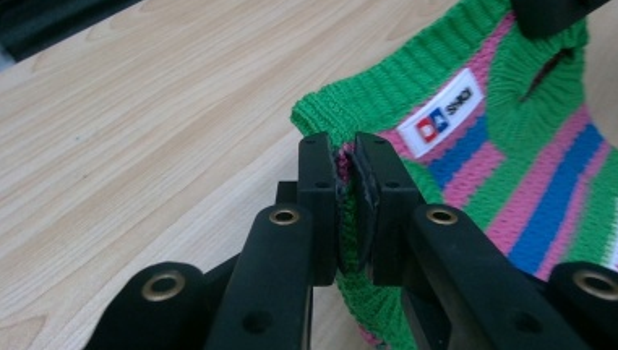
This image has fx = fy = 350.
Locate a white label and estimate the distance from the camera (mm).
[443, 112], 136 mm

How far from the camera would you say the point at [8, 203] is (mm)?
approx. 187 mm

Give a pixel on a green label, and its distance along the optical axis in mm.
not in this picture

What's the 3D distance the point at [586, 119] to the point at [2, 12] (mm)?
approx. 1686 mm

